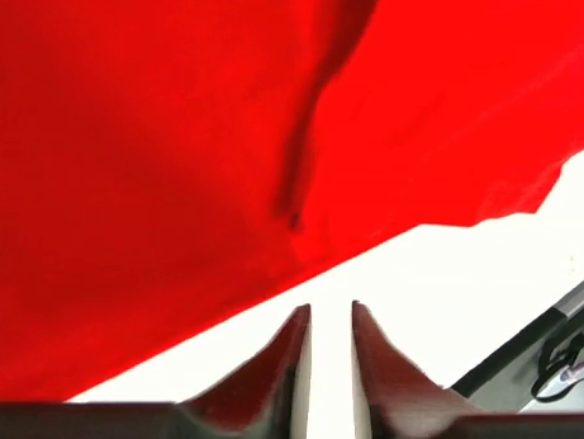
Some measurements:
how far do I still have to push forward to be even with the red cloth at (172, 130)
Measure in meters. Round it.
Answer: 0.01 m.
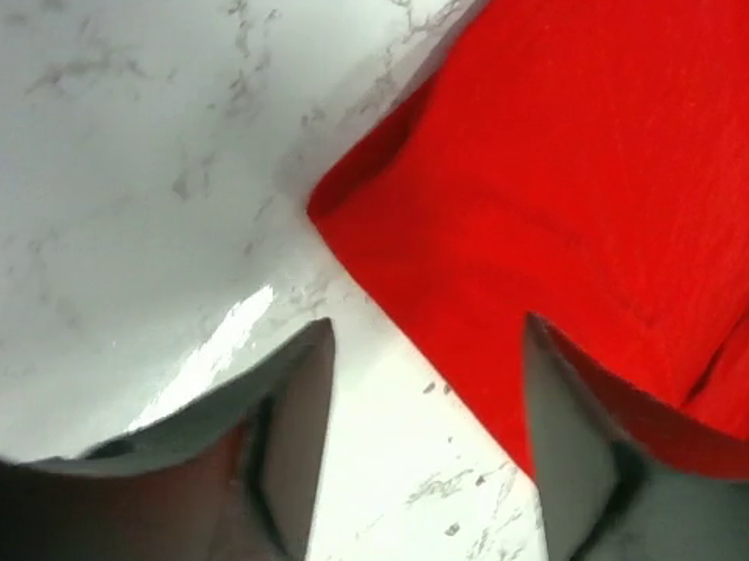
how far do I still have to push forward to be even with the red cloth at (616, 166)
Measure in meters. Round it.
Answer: 0.11 m.
